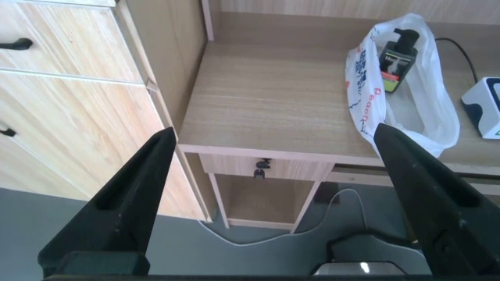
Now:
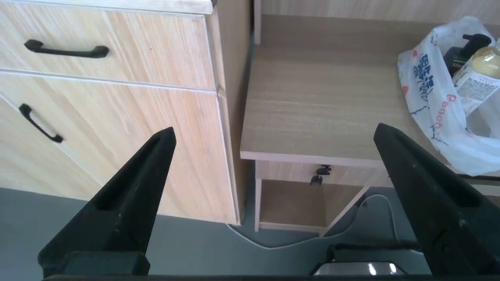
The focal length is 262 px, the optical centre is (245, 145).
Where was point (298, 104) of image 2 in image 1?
[242, 98]
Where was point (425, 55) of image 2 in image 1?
[364, 51]
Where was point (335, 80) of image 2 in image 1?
[282, 76]
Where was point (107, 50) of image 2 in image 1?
[30, 42]
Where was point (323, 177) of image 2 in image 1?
[265, 171]
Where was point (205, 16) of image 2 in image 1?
[110, 8]
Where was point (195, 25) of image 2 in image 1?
[105, 17]
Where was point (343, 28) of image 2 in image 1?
[298, 25]
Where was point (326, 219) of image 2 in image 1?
[294, 216]
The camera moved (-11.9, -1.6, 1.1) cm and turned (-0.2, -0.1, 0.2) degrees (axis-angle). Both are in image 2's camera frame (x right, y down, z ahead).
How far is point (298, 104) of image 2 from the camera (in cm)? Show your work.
In image 1: (242, 98)
Lens distortion: small
Corrected for the turn = (242, 98) rotated by (0.2, 0.1, -0.2) degrees = (242, 97)
Parallax in x = 242 - 298 = -56 px
Pixels from centre = 242 - 245 = -3 px
Depth = (focal length · move right - pixels from centre · move ahead) / parallax = (262 · (-11.9) - (-3) · 1.1) / (-56) = (-3117.8 - (-3.3)) / (-56) = -3114.5 / (-56) = 55.6 cm
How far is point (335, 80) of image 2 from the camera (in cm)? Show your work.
In image 1: (282, 76)
Lens distortion: small
Corrected for the turn = (282, 76) rotated by (0.2, 0.1, -0.2) degrees = (282, 75)
Parallax in x = 282 - 335 = -53 px
Pixels from centre = 282 - 245 = 37 px
Depth = (focal length · move right - pixels from centre · move ahead) / parallax = (262 · (-11.9) - 37 · 1.1) / (-53) = (-3117.8 - 40.7) / (-53) = -3158.5 / (-53) = 59.6 cm
